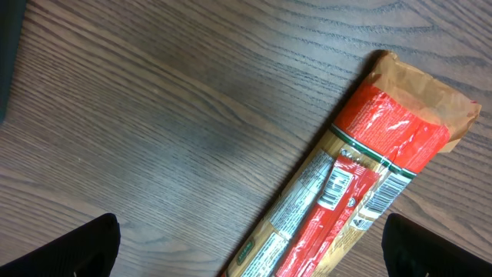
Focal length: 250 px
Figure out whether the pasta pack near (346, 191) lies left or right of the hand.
Right

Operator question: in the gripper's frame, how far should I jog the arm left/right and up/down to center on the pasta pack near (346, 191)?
Right 3.0 in / down 1.9 in

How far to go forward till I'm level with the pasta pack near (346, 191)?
3.3 in

